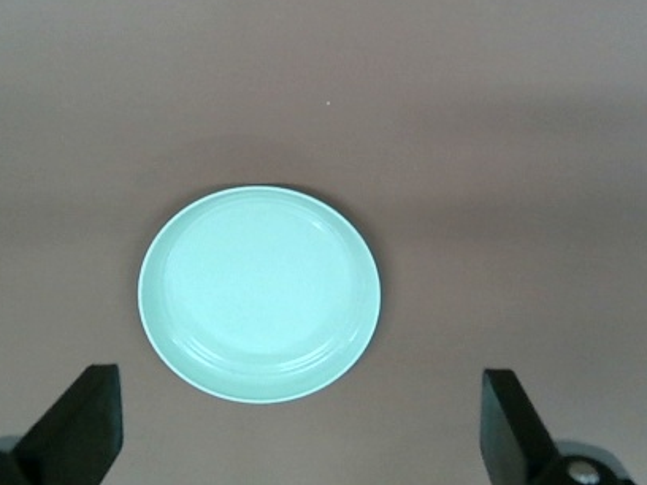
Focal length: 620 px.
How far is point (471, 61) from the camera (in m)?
0.48
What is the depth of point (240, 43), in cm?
47.0
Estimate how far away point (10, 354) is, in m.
0.53
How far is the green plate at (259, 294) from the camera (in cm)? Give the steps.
Actual size: about 19.7 cm
Edges: (138, 294), (381, 294)
Size in the image = 381 - 138 = 243 px
Distance from the camera = focal length * actual size / size in the image = 620 * 19.7 / 243 = 50.3 cm
